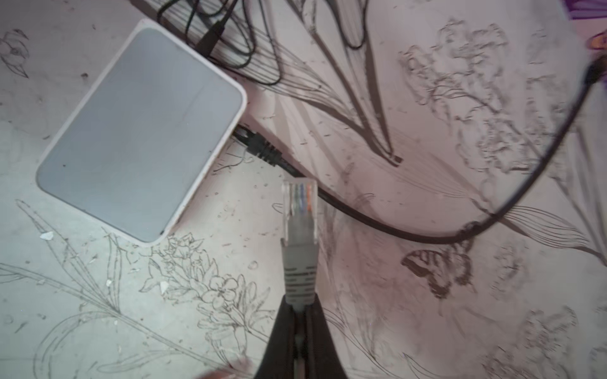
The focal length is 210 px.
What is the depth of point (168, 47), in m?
0.121
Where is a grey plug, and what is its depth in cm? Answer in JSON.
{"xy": [301, 213], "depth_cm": 7.6}
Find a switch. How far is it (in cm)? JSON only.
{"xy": [141, 130], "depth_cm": 11.9}
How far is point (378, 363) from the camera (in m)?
0.180
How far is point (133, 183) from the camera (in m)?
0.118
